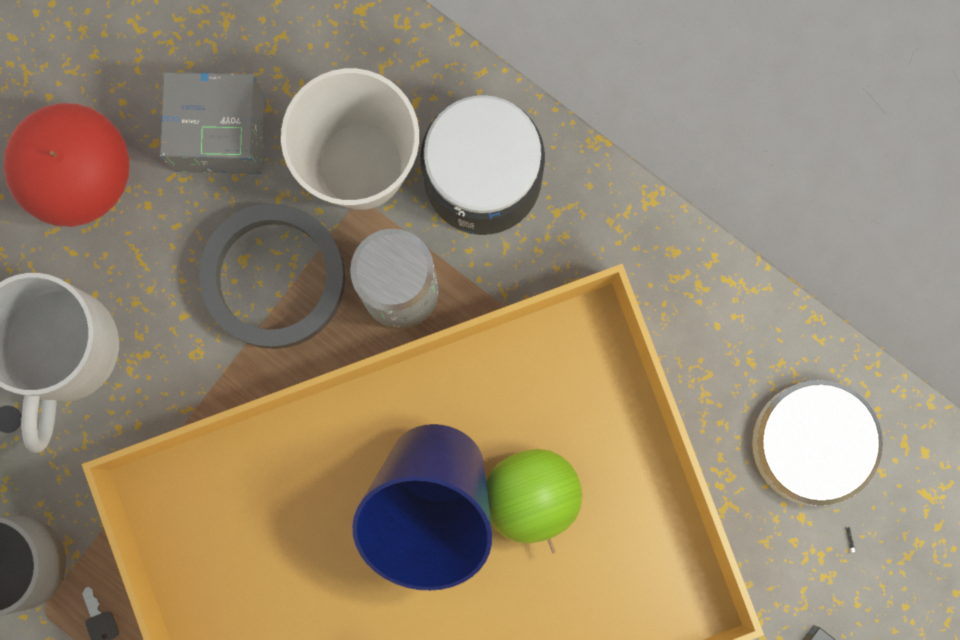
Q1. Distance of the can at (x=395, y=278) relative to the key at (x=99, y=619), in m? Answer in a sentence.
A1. I get 0.33 m.

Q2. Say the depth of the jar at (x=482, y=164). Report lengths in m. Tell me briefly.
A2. Approximately 1.35 m.

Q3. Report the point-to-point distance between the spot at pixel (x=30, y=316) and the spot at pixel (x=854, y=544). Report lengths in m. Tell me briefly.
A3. Around 0.59 m, point to point.

